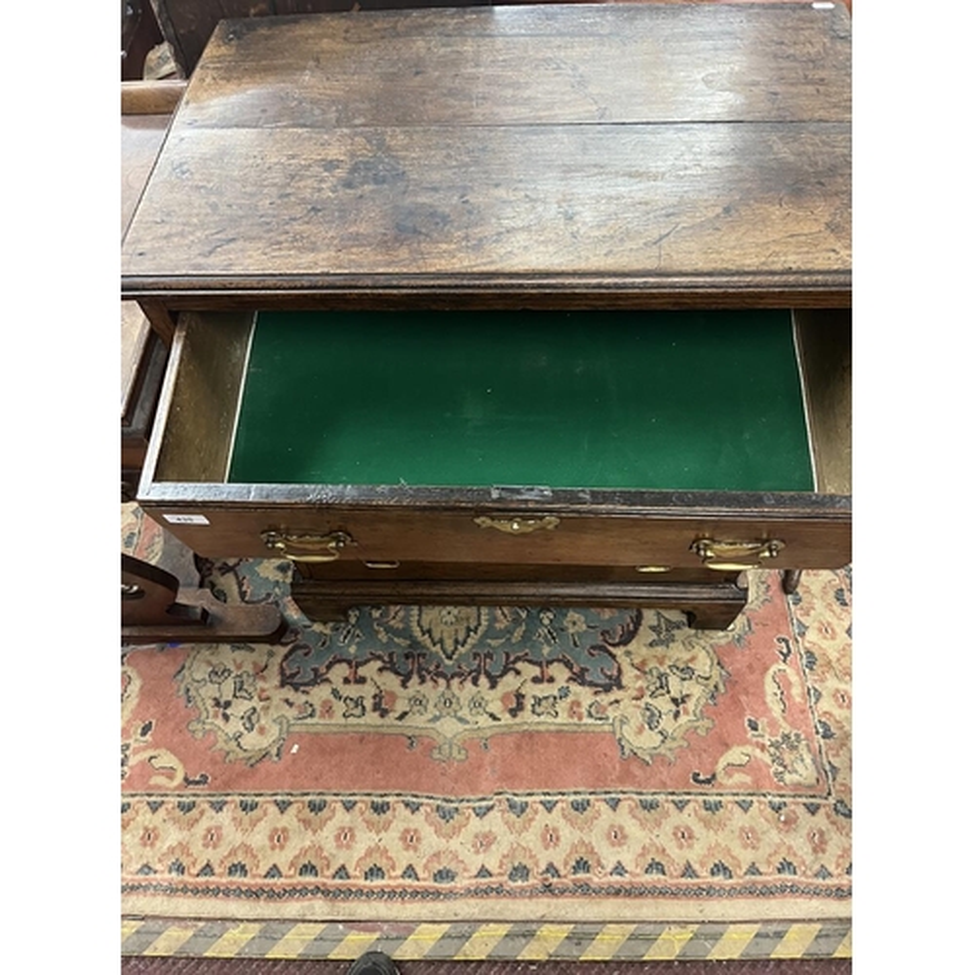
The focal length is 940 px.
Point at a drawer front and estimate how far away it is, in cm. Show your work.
Location: (511, 533)
Edge pixels: (143, 504), (845, 545)
Size in the image = √((845 - 143)² + (545 - 504)²) = 703 px
Real size ≈ 73.9 cm
Distance from the camera = focal length · real size / size in the image = 940 · 73.9 / 703 = 98.8 cm
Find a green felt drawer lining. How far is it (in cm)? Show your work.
Location: (527, 398)
Edge pixels: (240, 404), (802, 404)
Size in the image = 802 - 240 = 562 px
Real size ≈ 69.8 cm
Distance from the camera = focal length · real size / size in the image = 940 · 69.8 / 562 = 116.7 cm
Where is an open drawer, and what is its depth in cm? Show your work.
Location: (509, 445)
Edge pixels: (153, 445), (849, 445)
Size in the image = 849 - 153 = 696 px
Real size ≈ 84.1 cm
Distance from the camera = focal length · real size / size in the image = 940 · 84.1 / 696 = 113.6 cm
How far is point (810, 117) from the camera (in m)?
1.04
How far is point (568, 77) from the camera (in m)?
1.08
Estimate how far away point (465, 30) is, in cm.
113.7
